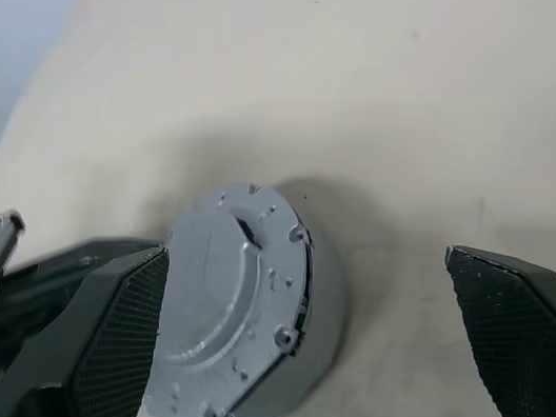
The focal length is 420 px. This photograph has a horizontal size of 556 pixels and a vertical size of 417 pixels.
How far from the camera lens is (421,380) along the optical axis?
0.136m

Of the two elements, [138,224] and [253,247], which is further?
[138,224]

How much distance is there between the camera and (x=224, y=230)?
15.6cm

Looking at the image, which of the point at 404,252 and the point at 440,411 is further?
the point at 404,252

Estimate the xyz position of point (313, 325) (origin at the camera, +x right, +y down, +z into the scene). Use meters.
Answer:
(0.012, 0.039, 0.138)

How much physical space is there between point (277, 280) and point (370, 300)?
0.041 meters

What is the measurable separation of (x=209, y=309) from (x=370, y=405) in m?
0.064

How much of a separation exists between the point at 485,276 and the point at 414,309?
6.4cm

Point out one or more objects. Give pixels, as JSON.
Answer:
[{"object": "housing", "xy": [313, 345]}]

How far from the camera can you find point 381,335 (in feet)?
0.492

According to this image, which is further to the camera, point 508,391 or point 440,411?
point 440,411

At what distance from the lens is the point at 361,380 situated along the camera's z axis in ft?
0.482

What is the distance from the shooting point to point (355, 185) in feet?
0.603

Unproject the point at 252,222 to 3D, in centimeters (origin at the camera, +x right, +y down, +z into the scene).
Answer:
(-1.0, 0.5, 15.6)

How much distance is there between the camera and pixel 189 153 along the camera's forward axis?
282mm

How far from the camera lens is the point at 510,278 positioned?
79 mm

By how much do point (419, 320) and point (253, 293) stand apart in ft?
0.189

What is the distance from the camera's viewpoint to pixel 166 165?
29.3 centimetres
